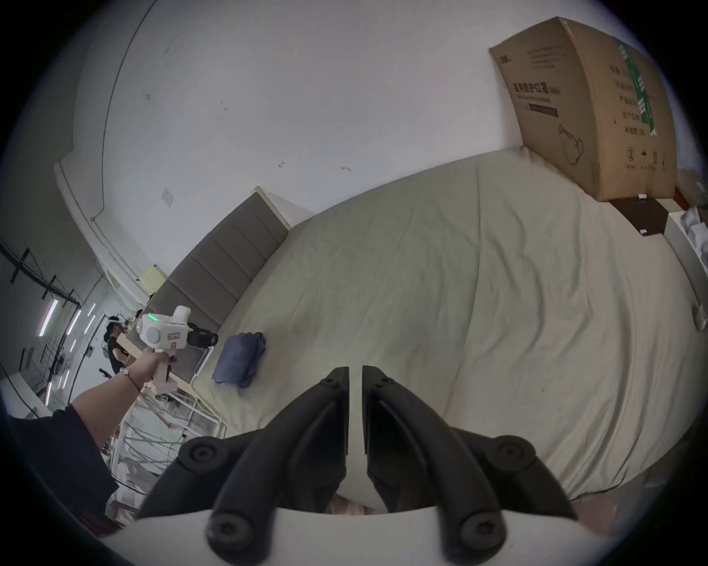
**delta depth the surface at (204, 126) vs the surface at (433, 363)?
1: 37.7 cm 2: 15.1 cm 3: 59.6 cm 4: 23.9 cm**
3

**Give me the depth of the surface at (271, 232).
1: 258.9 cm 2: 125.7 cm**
2

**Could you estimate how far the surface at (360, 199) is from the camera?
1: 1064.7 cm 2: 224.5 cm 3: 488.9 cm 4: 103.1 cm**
4

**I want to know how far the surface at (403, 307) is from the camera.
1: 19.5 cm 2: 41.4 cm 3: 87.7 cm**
2

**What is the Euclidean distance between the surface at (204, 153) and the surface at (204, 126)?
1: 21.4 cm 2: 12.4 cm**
1

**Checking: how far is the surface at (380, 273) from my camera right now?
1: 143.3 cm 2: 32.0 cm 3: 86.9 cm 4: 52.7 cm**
4

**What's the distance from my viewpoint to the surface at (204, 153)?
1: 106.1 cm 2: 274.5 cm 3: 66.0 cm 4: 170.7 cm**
1

